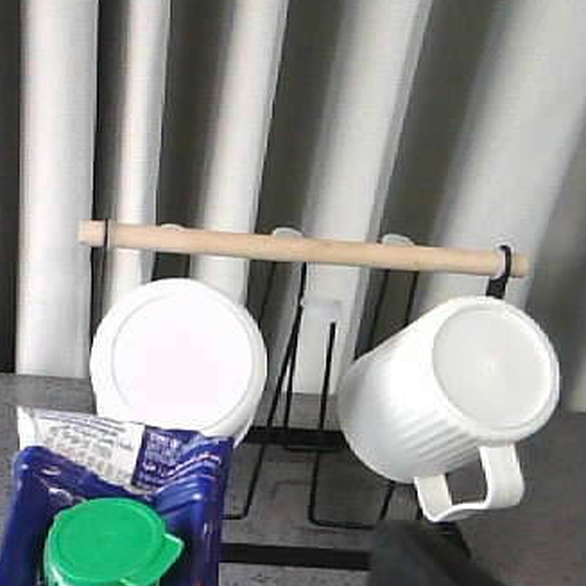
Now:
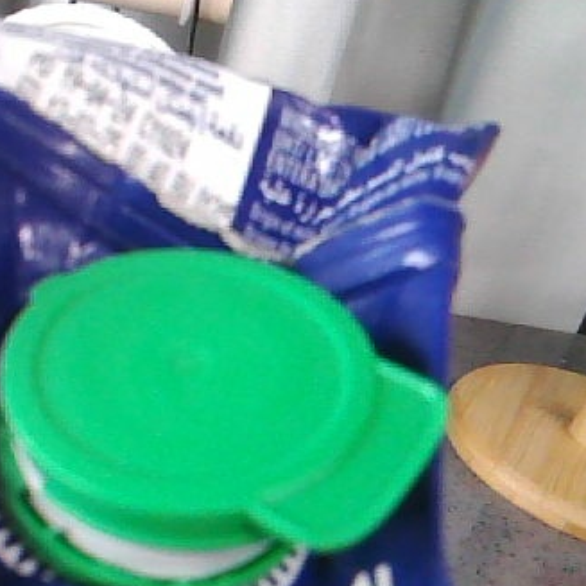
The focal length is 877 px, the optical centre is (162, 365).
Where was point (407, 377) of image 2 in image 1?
moved
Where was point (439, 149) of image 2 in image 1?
moved
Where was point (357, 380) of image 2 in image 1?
moved
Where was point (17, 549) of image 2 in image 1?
moved
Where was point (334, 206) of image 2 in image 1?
moved
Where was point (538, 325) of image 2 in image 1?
out of view
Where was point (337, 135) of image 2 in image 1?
moved
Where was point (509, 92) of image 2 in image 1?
out of view
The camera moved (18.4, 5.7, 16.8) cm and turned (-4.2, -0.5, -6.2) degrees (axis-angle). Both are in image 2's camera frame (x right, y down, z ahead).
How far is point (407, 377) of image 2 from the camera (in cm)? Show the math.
In image 1: it moved, so can't triangulate
Depth ≈ 6.9 cm
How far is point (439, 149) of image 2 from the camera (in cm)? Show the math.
In image 1: it moved, so can't triangulate
Depth ≈ 7.5 cm
